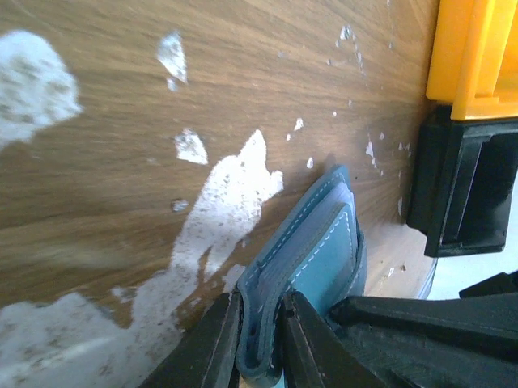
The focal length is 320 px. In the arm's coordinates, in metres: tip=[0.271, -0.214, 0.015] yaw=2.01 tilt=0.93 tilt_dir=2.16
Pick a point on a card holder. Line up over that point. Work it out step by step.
Card holder: at (312, 267)
Where the gripper would land: (260, 311)
Offset right in the picture ~ 0.018 m
Offset up in the picture ~ 0.009 m
Picture right, in the arm's axes = (cos(yaw), sin(yaw)) = (cos(2.01), sin(2.01)) = (-0.425, 0.905)
Picture up, in the arm's axes = (-sin(yaw), cos(yaw)) = (-0.905, -0.425)
Move = offset right * picture right + offset up * picture up = 0.018 * (-0.425, 0.905) + 0.009 * (-0.905, -0.425) = (-0.016, 0.012) m
Target = tip + move = (0.271, -0.214) + (-0.016, 0.012) = (0.255, -0.202) m
Length of the move = sqrt((-0.016)**2 + 0.012**2) = 0.02000 m
Lined up before moving (within 0.02 m)? 0.02000 >= 0.02, so no
